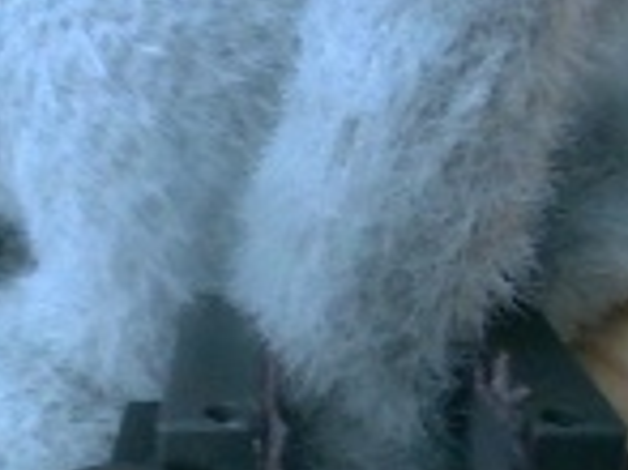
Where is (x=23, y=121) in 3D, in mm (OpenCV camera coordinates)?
(-34, -13, 109)

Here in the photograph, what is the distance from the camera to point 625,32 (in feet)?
0.331

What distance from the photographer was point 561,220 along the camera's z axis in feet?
0.314

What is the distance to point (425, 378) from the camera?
0.083 metres

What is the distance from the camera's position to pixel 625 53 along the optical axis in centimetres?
9.9

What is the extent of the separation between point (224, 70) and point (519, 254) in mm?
38

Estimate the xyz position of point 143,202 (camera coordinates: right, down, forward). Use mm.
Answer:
(-19, -3, 104)

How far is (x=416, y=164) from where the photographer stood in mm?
80

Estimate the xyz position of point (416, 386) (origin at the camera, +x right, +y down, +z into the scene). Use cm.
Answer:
(0.9, 1.4, 8.3)

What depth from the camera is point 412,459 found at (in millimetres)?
83

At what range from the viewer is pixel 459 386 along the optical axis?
0.084m

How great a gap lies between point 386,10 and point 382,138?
15 mm

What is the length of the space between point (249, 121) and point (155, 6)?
1.7 cm

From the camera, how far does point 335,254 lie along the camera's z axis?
0.081 m

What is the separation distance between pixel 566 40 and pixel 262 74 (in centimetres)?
3.3

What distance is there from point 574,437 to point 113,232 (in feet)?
0.188

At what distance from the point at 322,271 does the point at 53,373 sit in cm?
3.2

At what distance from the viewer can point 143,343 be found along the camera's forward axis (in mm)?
99
